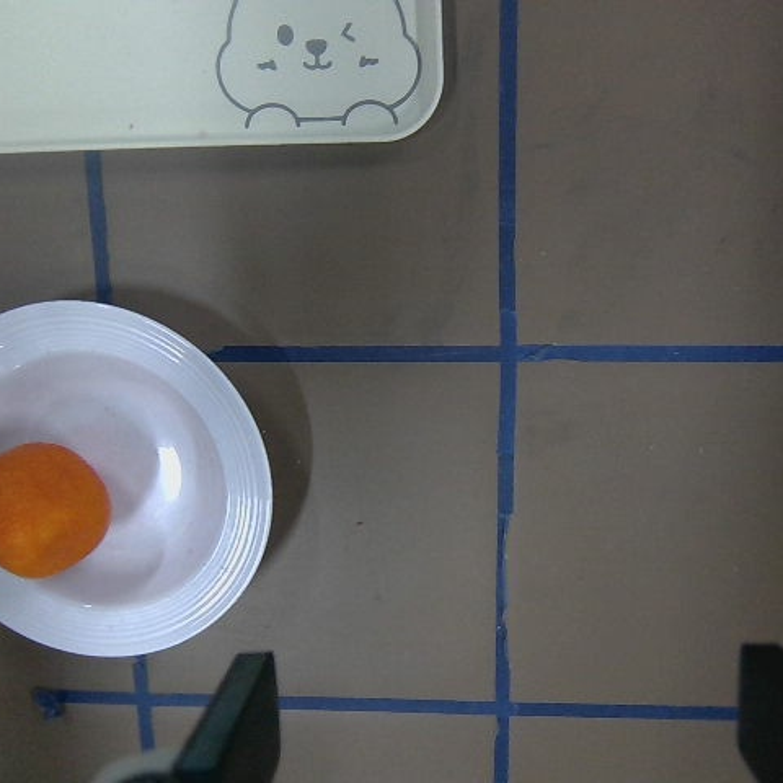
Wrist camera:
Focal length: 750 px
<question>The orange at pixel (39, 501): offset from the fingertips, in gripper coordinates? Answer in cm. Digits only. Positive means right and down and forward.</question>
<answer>[-24.6, 3.0, 27.0]</answer>
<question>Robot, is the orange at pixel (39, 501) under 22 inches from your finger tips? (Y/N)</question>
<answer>Y</answer>
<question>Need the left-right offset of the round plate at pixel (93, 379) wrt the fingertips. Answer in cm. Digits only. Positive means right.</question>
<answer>-22.8</answer>
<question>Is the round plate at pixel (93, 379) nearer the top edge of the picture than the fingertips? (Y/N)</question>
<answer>Y</answer>
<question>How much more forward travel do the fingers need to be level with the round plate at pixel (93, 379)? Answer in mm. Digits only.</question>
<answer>304</answer>
